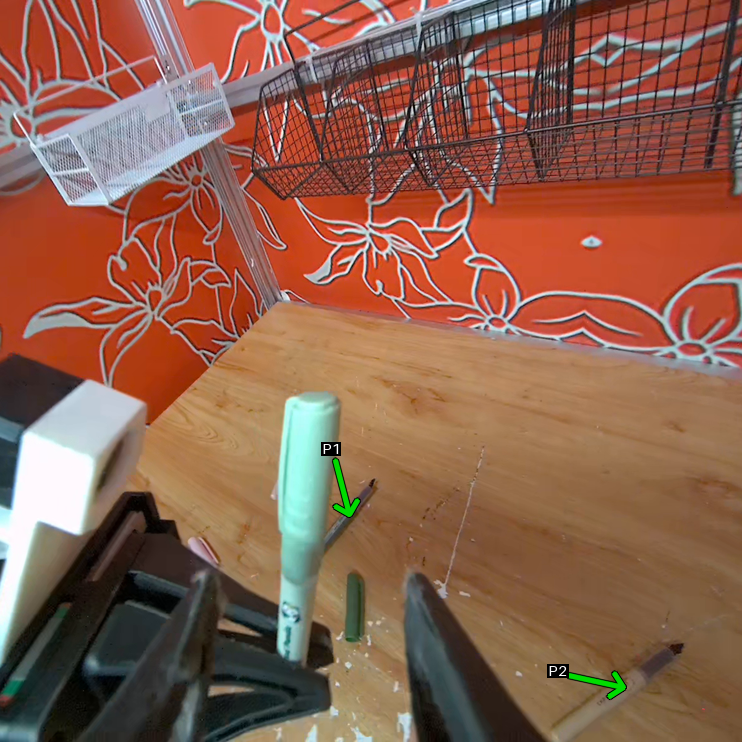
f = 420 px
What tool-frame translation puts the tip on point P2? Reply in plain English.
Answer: The fingertips will meet point P2 after a gripper-frame move of 23.6 centimeters to the right, 25.8 centimeters down and 11.0 centimeters forward.
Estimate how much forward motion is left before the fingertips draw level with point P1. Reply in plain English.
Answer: The approach depth from the fingertips to point P1 is about 29.9 centimeters.
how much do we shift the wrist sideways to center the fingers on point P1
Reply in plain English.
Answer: The horizontal offset in the image from the tool tip to point P1 is 5.0 centimeters to the right.
